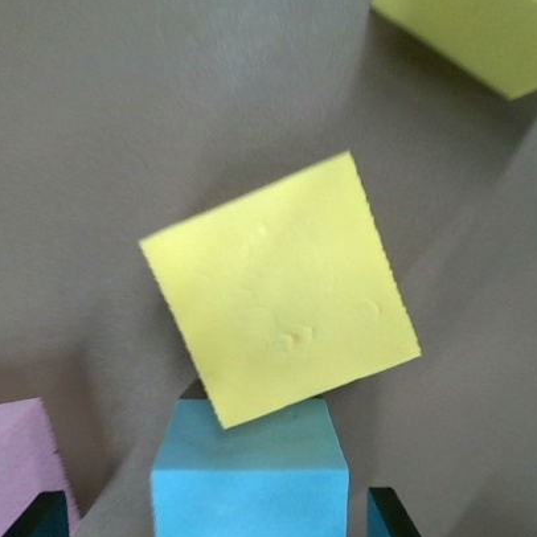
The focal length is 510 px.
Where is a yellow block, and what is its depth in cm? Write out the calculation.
Position in the image: (277, 282)
Endpoints: (182, 334), (383, 253)
Span in the image = sqrt((383 - 182)**2 + (334 - 253)**2) = 217 px
Physical span ~ 5.9 cm
Distance from the camera = focal length * physical span / span in the image = 510 * 5.9 / 217 = 13.9 cm
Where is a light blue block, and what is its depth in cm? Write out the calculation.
Position in the image: (250, 497)
Endpoints: (155, 513), (345, 513)
Span in the image = 345 - 155 = 190 px
Physical span ~ 5.6 cm
Distance from the camera = focal length * physical span / span in the image = 510 * 5.6 / 190 = 15.0 cm
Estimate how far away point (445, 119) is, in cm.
18.8
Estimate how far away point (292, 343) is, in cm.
14.1
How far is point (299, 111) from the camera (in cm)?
18.8
